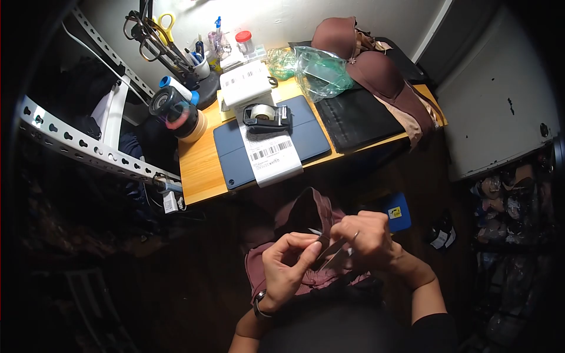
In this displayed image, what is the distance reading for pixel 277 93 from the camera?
0.430 metres

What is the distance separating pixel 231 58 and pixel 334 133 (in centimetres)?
34.3

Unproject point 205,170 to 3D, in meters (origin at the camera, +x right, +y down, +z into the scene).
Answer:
(-0.199, -0.020, 0.395)

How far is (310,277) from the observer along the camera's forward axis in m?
0.395

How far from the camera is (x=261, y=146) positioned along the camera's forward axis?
0.385 m

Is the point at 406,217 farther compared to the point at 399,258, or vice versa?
the point at 406,217

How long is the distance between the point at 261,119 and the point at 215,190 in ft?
0.610

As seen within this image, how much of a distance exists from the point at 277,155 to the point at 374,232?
0.834 feet

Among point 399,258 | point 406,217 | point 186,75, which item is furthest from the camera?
point 406,217

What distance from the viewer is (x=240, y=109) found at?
397 mm

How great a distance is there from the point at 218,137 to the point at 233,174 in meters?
0.107

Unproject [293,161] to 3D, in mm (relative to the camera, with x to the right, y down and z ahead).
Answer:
(8, -35, 377)

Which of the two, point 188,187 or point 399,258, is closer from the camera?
point 399,258

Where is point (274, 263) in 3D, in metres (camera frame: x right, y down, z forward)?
(-0.020, 0.112, 0.218)

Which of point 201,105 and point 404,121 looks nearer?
point 404,121

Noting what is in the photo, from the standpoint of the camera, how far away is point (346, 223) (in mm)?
197

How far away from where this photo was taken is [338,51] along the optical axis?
1.204ft

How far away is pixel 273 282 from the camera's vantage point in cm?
21.3

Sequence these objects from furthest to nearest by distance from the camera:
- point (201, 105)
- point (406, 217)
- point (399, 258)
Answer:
1. point (406, 217)
2. point (201, 105)
3. point (399, 258)

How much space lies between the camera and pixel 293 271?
0.205m

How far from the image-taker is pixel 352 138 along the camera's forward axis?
377 millimetres

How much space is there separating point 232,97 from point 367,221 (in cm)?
33.2

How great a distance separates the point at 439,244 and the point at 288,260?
1280mm
